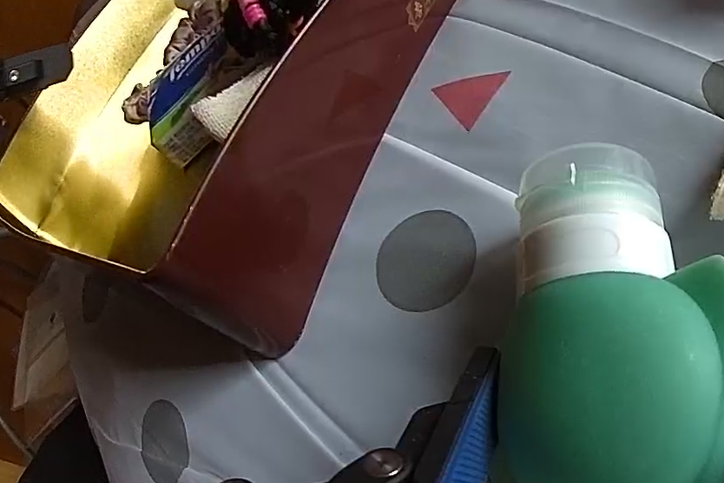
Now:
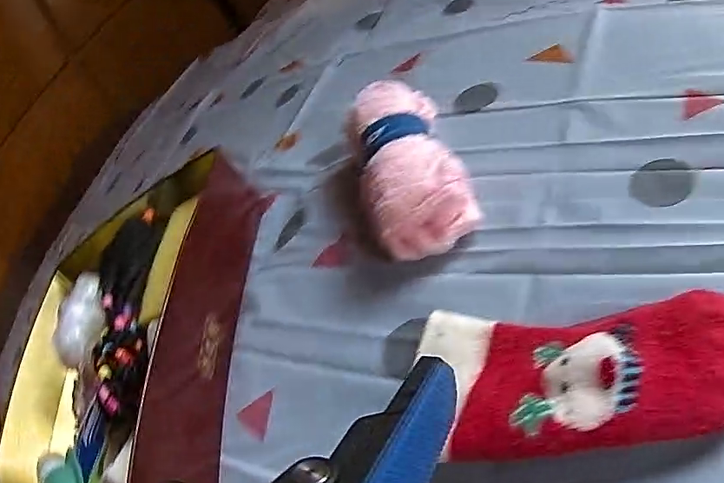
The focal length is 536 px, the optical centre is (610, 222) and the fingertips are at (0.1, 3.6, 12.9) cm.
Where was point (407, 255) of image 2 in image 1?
out of view
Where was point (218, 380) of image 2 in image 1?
[418, 41]
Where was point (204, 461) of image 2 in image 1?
[355, 140]
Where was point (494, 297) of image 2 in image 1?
out of view
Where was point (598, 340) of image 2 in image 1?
out of view
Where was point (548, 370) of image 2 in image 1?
out of view
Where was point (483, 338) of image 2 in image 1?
out of view
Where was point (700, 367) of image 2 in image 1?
out of view
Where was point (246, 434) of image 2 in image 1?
[441, 117]
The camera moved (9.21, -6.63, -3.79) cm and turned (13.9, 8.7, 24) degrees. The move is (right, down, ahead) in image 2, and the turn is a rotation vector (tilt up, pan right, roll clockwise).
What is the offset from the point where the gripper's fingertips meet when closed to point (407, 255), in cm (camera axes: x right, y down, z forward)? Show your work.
Match in image 1: out of view, so can't triangulate
Depth ≈ 23.8 cm
Right of the camera ≈ -9.5 cm
Down from the camera ≈ 1.6 cm
From the fingertips = (right, down, depth) − fingertips = (-9.5, 1.6, 23.8) − (0.1, 3.6, 12.9) = (-9.6, -2.0, 10.9) cm
Between the fingers? no
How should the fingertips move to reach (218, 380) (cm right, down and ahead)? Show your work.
Match in image 1: (418, 41)
Lens distortion: too large to triangulate
Depth ≈ 21.2 cm
Right of the camera ≈ -20.2 cm
Down from the camera ≈ 8.2 cm
From the fingertips = (right, down, depth) − fingertips = (-20.2, 8.2, 21.2) − (0.1, 3.6, 12.9) = (-20.3, 4.6, 8.3) cm
Between the fingers? no
